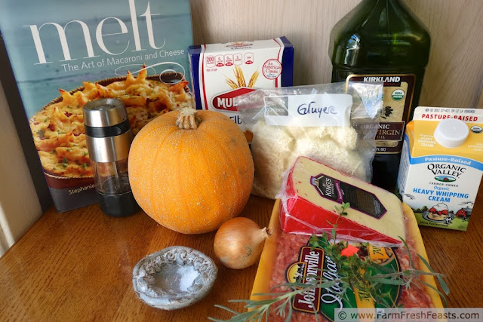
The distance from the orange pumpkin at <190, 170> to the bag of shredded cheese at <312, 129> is 0.168 metres.
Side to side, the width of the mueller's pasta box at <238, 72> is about 0.132 metres.
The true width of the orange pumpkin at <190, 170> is 0.143 metres.
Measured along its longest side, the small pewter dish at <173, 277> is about 0.089 metres.
